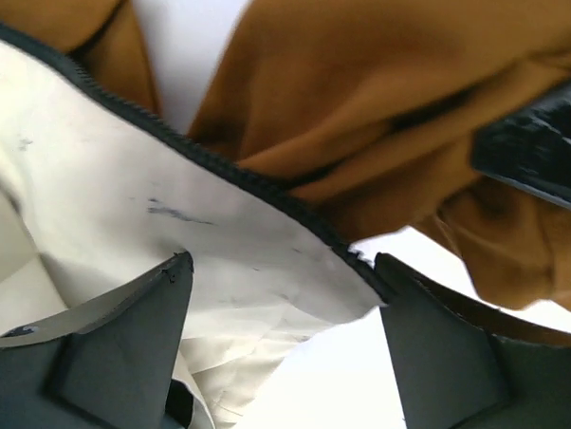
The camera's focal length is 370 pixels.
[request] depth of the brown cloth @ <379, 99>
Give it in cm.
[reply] 9.1
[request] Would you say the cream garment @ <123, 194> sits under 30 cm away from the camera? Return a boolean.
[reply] true
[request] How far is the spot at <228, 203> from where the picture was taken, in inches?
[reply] 4.5
